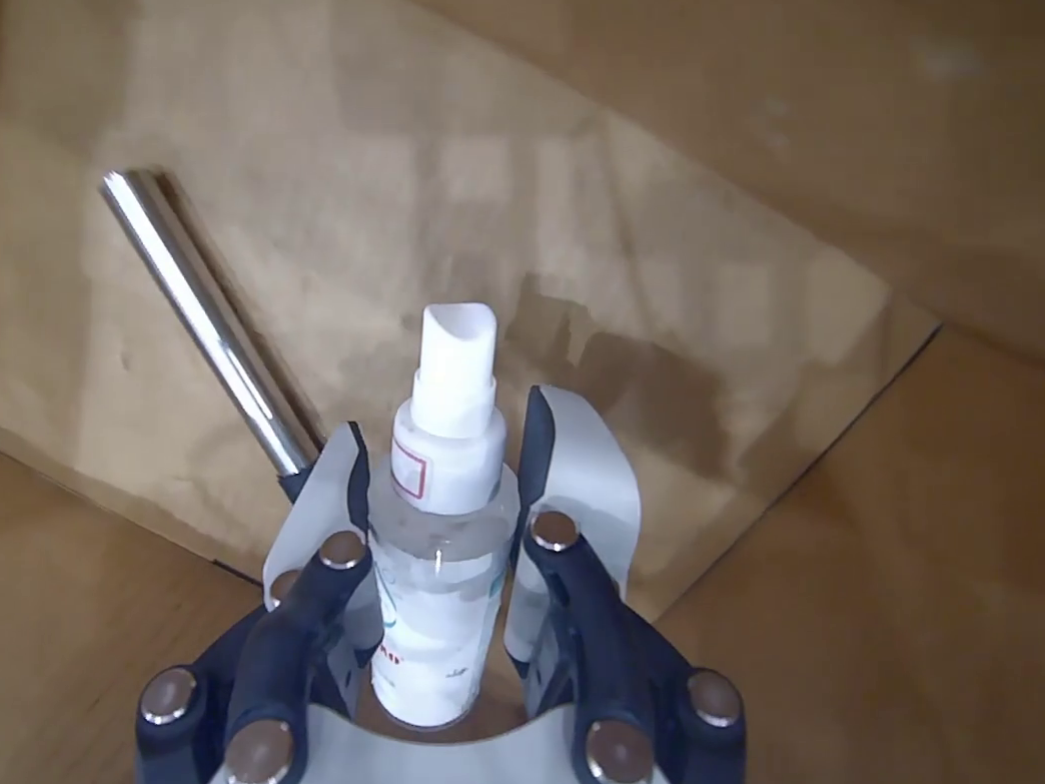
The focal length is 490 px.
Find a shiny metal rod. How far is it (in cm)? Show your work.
Position in the image: (198, 316)
Edge pixels: (189, 332), (231, 306)
Apparent span = √((231 − 189)² + (332 − 306)²) = 49 px
Real span ≈ 1.5 cm
Distance from the camera = focal length × real span / apparent span = 490 × 1.5 / 49 = 15.0 cm
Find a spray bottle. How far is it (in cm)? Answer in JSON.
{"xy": [442, 519], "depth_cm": 10.4}
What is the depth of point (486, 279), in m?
0.146
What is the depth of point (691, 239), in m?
0.133
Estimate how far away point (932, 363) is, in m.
0.130
